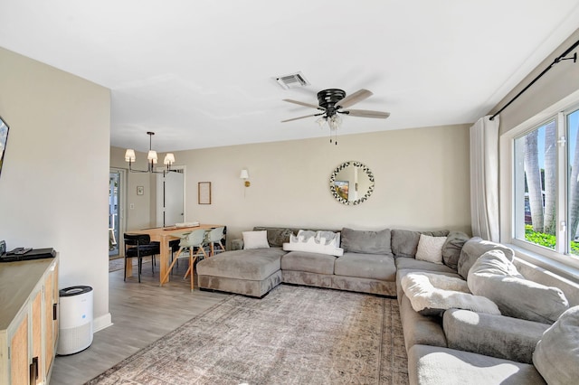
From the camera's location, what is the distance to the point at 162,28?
1.77 meters

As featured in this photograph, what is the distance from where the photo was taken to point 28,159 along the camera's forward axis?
2.15m

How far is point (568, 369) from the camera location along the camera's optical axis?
994mm

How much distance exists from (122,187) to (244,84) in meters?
4.77

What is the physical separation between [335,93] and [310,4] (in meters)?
1.12

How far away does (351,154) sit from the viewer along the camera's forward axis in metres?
4.71

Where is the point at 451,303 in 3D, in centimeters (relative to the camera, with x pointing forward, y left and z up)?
(168, -105, -71)

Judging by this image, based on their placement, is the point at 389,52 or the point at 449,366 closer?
the point at 449,366

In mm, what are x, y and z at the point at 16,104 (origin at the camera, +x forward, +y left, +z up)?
(2078, 2177, 704)

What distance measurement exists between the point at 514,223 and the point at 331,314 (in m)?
2.47

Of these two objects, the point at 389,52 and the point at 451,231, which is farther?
the point at 451,231

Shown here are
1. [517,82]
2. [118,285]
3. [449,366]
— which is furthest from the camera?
[118,285]

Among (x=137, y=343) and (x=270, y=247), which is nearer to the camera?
(x=137, y=343)

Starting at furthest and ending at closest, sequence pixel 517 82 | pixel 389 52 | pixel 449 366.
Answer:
pixel 517 82 > pixel 389 52 > pixel 449 366

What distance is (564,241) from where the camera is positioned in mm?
2166

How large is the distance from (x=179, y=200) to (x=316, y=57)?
5724 mm

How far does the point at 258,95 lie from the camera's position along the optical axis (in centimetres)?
293

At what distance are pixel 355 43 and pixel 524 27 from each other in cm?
113

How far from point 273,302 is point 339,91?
2626mm

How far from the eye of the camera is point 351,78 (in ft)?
8.18

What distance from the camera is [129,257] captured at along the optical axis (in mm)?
4215

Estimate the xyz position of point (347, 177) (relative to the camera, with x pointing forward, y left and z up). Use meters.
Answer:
(4.71, -1.06, 0.27)

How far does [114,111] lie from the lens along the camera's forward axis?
3.42 meters
